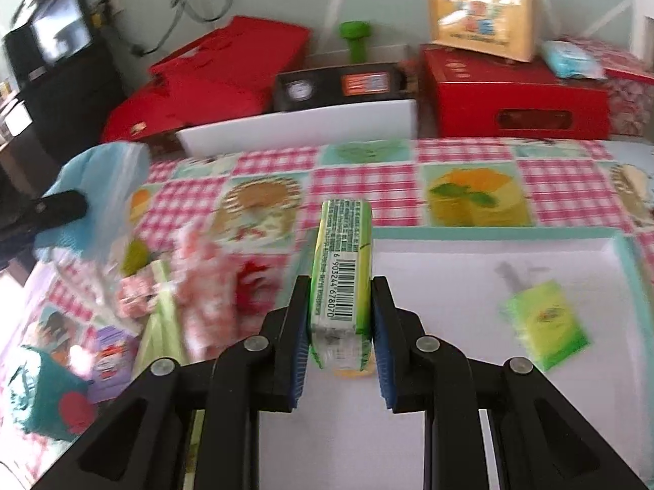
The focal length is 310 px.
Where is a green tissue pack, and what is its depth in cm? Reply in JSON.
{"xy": [341, 266], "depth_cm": 10.8}
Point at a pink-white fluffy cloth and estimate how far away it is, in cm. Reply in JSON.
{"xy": [203, 291], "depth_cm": 22.3}
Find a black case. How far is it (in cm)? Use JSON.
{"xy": [337, 87], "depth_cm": 42.2}
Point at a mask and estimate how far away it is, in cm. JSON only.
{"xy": [100, 196], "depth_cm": 14.3}
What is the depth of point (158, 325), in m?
0.21
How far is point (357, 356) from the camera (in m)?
0.10
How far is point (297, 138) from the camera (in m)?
0.47
